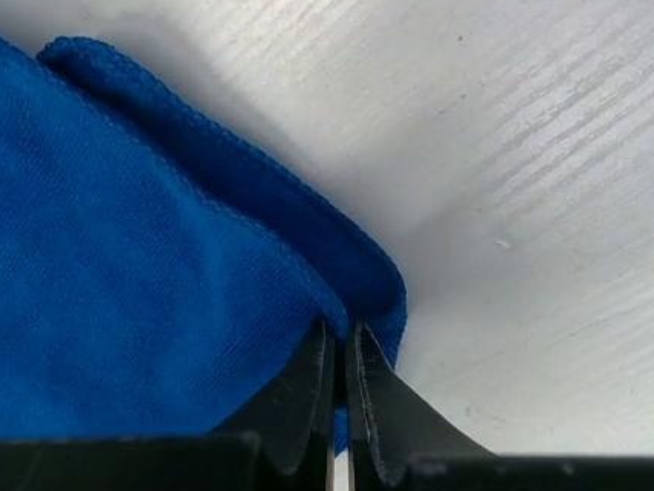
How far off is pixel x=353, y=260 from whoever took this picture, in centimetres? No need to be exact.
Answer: Maybe 15 cm.
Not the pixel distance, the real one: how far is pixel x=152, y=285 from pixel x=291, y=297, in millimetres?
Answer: Just about 37 mm.
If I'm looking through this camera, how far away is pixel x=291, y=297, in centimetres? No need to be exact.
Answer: About 15 cm from the camera.
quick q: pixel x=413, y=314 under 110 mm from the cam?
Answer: nope
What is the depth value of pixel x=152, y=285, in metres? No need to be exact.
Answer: 0.15 m, roughly.
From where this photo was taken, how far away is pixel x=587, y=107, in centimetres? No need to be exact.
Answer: Around 13 cm.
